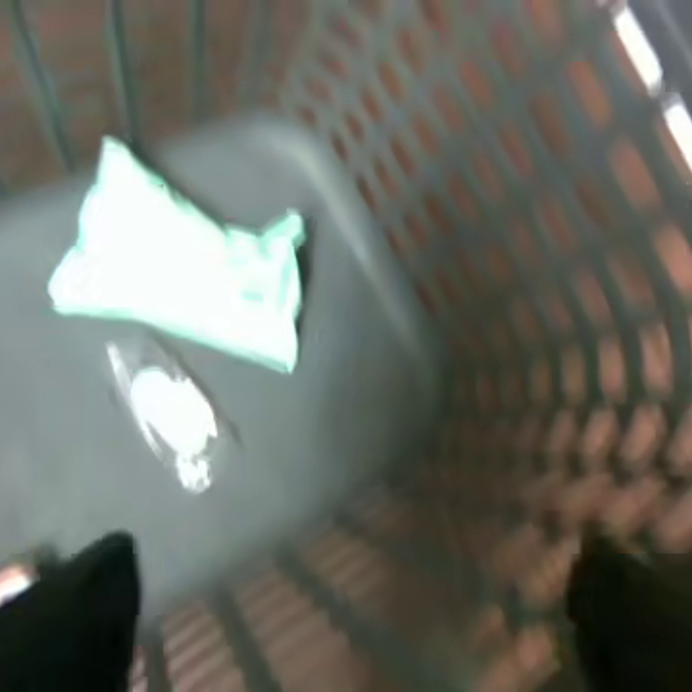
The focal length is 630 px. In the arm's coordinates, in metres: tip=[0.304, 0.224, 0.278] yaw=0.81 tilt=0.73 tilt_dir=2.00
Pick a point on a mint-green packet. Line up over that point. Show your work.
Mint-green packet: pixel (185, 270)
Spot straight below the gripper: (196, 505)
Gap right in the picture ≈ -0.015 m
Gap up in the picture ≈ 0.128 m
Picture right, in the arm's axes = (cos(yaw), sin(yaw)) = (cos(0.81), sin(0.81)) = (0.689, 0.724)
Picture up, in the arm's axes = (-sin(yaw), cos(yaw)) = (-0.724, 0.689)
Move = gap right × picture right + gap up × picture up = -0.015 × (0.689, 0.724) + 0.128 × (-0.724, 0.689) = (-0.103, 0.077) m
New position = tip + move = (0.304, 0.224) + (-0.103, 0.077) = (0.201, 0.301) m
Distance to move = √((-0.103)² + 0.077²) = 0.129 m
Lined up before the move (within 0.02 m)? 0.129 ≥ 0.02, so no
